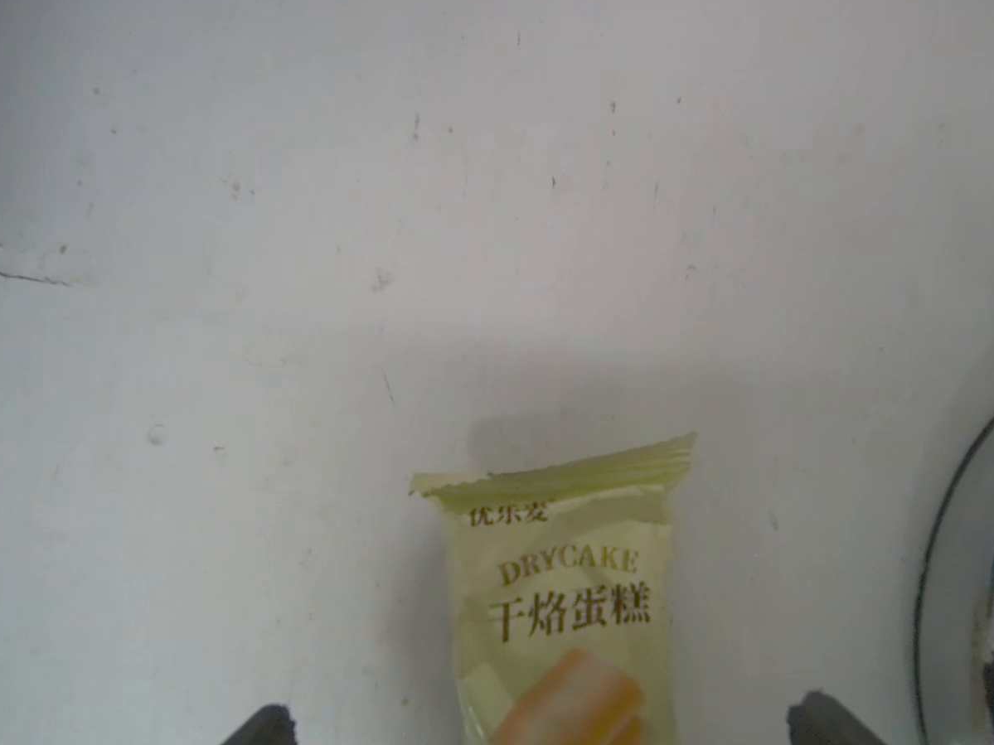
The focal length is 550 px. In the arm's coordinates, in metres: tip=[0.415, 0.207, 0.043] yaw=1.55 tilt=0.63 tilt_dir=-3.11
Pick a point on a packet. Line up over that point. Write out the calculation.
Packet: at (559, 538)
Going straight down, the gripper lands at: (529, 718)
Gap right in the picture ≈ 0.005 m
Gap up in the picture ≈ 0.029 m
Picture right, in the arm's axes = (cos(yaw), sin(yaw)) = (cos(1.55), sin(1.55)) = (0.021, 1.000)
Picture up, in the arm's axes = (-sin(yaw), cos(yaw)) = (-1.000, 0.021)
Move = gap right * picture right + gap up * picture up = 0.005 * (0.021, 1.000) + 0.029 * (-1.000, 0.021) = (-0.029, 0.006) m
Target = tip + move = (0.415, 0.207) + (-0.029, 0.006) = (0.386, 0.213) m
Distance to move = sqrt((-0.029)^2 + 0.006^2) = 0.030 m
Lined up already (within 0.02 m)? 0.030 >= 0.02, so no
